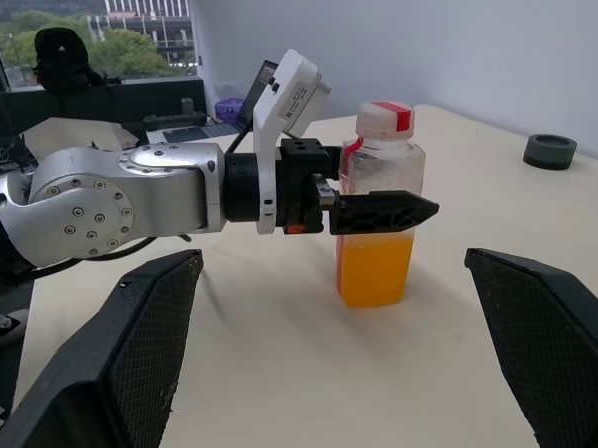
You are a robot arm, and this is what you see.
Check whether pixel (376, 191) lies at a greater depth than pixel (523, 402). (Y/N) Y
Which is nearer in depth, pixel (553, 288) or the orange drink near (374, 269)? Pixel (553, 288)
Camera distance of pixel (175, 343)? Roughly 81 mm
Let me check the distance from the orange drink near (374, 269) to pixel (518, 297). Roughly 233 mm
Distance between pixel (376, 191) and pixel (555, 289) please Roughly 206 mm
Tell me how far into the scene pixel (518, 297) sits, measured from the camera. Roughly 82 mm
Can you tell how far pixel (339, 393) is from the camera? Roughly 261 mm
